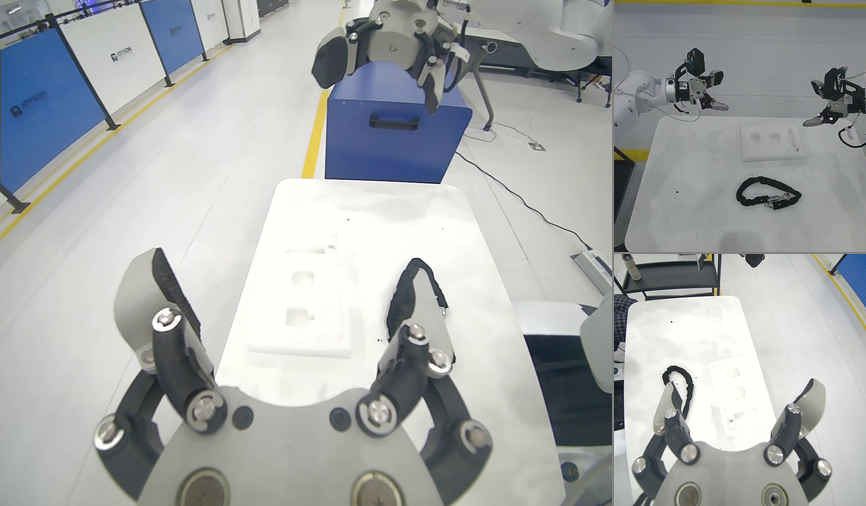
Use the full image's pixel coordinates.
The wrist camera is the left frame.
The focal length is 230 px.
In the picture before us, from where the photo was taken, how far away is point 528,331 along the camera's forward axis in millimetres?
665

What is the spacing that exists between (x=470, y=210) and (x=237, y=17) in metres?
6.543

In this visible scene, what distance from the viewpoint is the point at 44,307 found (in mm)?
1264

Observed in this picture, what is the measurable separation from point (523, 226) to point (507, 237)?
19.2 cm

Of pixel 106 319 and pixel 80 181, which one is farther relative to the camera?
pixel 80 181

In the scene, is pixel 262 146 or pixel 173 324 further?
pixel 262 146

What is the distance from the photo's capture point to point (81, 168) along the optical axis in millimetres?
2254

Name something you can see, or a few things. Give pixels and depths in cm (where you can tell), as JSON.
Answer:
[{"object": "blue cabinet", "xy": [391, 145], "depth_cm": 71.2}, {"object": "lock", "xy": [417, 263]}]

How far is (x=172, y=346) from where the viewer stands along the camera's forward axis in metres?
0.072

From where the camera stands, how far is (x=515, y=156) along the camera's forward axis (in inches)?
72.37

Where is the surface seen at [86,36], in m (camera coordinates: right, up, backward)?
(-2.408, 2.569, -2.314)

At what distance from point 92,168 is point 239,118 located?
63.89 inches

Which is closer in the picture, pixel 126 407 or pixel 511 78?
pixel 126 407

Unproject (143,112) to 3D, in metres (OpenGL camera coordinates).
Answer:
(-1.999, 1.929, -2.950)

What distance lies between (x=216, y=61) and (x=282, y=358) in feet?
18.347

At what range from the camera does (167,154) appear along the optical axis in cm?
222.2

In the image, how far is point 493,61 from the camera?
300.1 cm

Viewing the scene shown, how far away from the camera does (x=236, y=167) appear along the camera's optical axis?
1.965 meters
